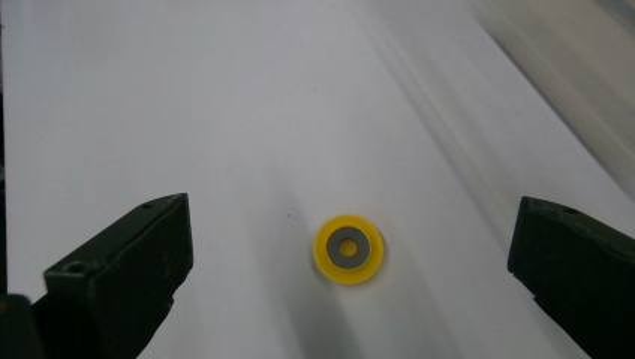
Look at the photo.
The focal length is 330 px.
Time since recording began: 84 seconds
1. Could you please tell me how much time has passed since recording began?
84 seconds
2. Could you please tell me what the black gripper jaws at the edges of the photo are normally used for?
Grasping and holding objects
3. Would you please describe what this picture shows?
A small round yellow object with a grey ring on top sits on a plain pale surface between two black gripper jaws.
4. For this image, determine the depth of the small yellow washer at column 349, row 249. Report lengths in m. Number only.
0.14
